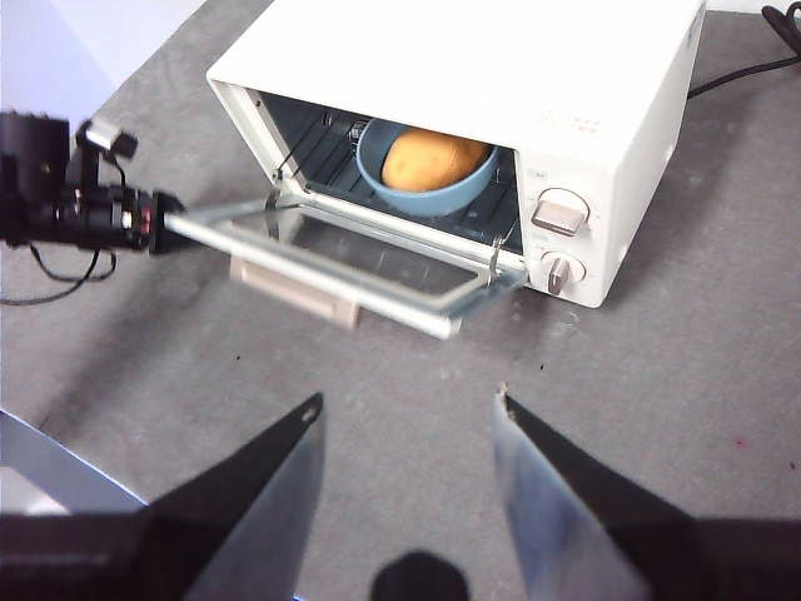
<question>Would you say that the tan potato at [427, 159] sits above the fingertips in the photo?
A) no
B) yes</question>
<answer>B</answer>
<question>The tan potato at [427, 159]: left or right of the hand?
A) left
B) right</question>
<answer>B</answer>
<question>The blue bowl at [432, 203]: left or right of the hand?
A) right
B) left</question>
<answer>A</answer>
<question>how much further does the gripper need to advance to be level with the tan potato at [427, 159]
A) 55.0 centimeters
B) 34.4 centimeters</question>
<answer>B</answer>
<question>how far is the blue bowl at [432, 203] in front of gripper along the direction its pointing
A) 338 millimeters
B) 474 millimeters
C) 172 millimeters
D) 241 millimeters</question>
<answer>A</answer>
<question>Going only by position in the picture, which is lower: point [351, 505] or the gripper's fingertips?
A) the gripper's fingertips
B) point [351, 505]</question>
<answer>B</answer>
